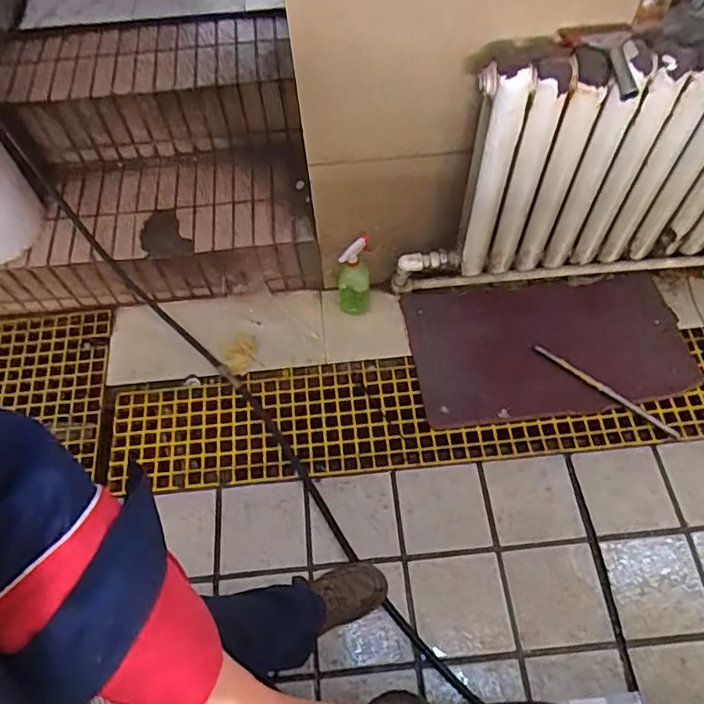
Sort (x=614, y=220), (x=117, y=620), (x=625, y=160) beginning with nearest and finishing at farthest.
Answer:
(x=117, y=620) < (x=625, y=160) < (x=614, y=220)

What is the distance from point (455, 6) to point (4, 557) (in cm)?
109.4

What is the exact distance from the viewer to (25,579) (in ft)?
1.056

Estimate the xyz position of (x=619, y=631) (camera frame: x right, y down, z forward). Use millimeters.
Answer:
(570, 597, 1252)

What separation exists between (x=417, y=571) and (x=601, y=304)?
89.0 cm

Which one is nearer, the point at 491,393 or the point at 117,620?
the point at 117,620

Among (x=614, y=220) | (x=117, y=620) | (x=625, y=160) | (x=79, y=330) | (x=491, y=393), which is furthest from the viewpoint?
(x=79, y=330)

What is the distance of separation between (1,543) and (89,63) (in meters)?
2.132

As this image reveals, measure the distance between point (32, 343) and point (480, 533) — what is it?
1.419m

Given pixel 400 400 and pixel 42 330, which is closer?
pixel 400 400

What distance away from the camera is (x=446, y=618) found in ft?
4.204

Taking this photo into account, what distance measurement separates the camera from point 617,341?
1581 millimetres

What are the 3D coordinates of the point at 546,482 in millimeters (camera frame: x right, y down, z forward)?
(473, 318, 1431)

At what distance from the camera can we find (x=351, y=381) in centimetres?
158.7

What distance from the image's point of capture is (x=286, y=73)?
159.7 cm

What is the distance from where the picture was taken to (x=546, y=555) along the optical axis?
4.379ft

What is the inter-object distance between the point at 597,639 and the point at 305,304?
1.088 m

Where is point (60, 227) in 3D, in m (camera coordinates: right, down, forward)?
(-0.821, -0.352, 1.654)

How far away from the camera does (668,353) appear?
1574mm

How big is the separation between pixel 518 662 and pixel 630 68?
46.11 inches

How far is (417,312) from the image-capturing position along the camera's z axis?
1644 mm

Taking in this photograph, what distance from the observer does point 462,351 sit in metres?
1.566

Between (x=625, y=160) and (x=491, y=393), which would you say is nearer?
(x=625, y=160)
